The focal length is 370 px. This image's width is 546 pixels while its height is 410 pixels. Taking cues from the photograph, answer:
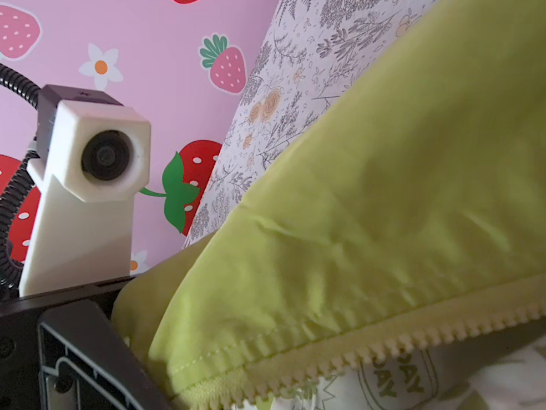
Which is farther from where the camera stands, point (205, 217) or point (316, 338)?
point (205, 217)

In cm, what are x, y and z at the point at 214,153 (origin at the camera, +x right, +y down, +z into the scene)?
(-10.7, -8.5, 65.7)

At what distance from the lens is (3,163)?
1.681 ft

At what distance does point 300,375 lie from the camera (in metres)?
0.109

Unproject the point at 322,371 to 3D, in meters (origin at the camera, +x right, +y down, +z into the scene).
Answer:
(0.013, 0.045, 0.109)

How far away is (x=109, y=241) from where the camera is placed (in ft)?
0.530

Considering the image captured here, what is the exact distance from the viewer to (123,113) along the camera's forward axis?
14.0 cm

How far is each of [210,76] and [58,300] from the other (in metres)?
0.542

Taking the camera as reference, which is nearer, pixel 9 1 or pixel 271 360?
pixel 271 360

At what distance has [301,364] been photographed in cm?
11.0

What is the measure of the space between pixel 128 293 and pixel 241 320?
0.063 metres

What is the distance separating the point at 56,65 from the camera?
1.694 ft

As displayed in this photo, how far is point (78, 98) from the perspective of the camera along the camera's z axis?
0.138 m

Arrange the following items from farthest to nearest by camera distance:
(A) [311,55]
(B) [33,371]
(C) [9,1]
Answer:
(C) [9,1] > (A) [311,55] > (B) [33,371]

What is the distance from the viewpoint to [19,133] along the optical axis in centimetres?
51.4

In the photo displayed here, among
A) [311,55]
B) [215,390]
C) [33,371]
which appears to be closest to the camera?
[215,390]

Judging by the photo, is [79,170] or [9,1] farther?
[9,1]

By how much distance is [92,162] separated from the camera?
13.6 centimetres

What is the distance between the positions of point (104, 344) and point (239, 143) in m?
0.435

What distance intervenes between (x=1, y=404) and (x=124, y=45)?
53.6 cm

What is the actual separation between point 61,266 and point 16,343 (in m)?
0.036

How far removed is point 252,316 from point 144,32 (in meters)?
0.561

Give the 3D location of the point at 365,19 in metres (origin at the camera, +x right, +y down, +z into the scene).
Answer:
(0.080, -0.157, 0.371)
